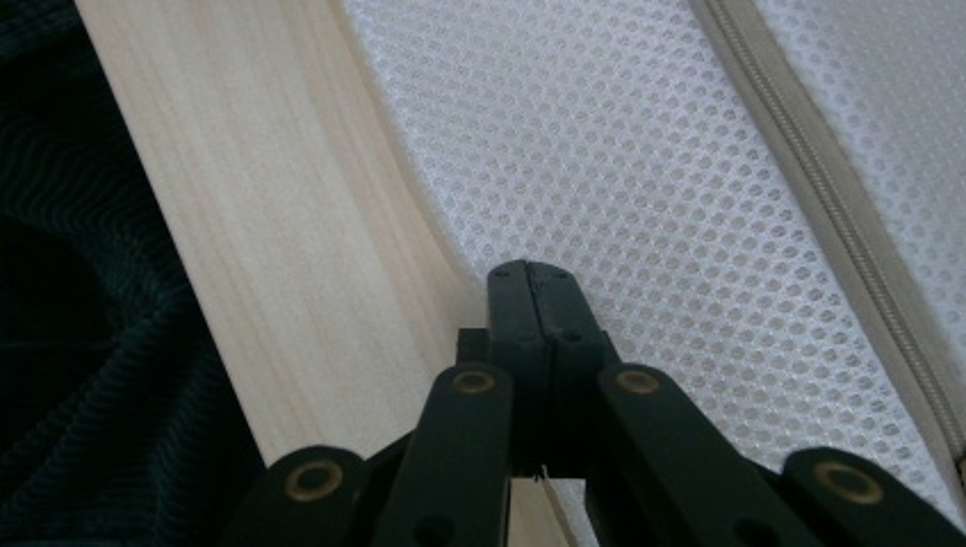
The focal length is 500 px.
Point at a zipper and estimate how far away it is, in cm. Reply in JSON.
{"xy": [823, 172], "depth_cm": 10.6}
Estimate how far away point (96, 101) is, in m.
0.14
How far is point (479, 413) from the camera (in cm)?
5.7
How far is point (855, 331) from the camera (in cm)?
10.5
